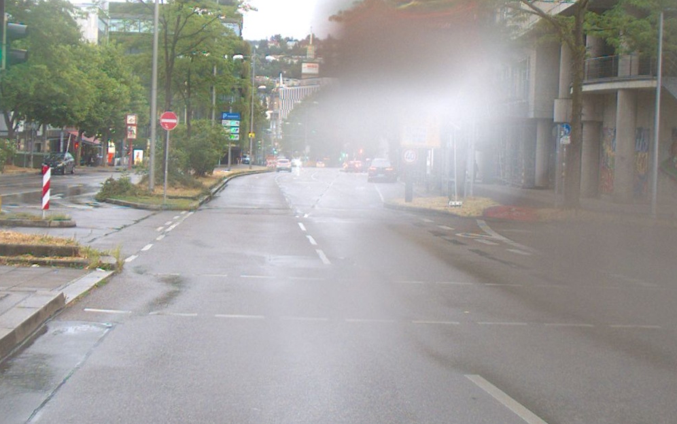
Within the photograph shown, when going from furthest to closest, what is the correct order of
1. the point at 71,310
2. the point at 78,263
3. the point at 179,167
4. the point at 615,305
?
the point at 179,167, the point at 78,263, the point at 615,305, the point at 71,310

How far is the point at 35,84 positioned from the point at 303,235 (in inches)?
2188

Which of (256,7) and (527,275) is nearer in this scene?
(527,275)

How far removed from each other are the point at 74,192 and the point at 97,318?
631 inches

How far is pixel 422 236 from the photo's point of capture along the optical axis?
26.5 meters

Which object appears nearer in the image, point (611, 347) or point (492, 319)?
point (611, 347)

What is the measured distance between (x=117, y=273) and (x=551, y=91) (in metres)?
53.3

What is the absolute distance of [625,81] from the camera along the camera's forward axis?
4551cm

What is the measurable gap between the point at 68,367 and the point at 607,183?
45222mm

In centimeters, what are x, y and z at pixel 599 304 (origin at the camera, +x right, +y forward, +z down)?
(319, 1367, 107)

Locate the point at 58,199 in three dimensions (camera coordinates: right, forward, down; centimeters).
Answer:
(-680, 2642, -29)

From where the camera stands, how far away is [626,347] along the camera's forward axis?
10.2 m

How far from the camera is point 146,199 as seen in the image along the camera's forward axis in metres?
40.0

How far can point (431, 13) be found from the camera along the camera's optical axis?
42.7 metres

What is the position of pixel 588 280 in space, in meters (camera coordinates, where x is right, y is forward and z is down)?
(3.72, 16.57, 0.97)

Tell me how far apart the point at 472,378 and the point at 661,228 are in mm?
24688

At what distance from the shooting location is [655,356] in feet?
31.8

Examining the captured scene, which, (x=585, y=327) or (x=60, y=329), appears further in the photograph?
(x=585, y=327)

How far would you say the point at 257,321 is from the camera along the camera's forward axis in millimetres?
11088

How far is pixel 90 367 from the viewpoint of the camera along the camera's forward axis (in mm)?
8429

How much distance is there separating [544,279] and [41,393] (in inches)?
407

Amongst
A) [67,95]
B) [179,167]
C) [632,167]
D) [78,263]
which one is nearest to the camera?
[78,263]

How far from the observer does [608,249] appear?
78.1ft
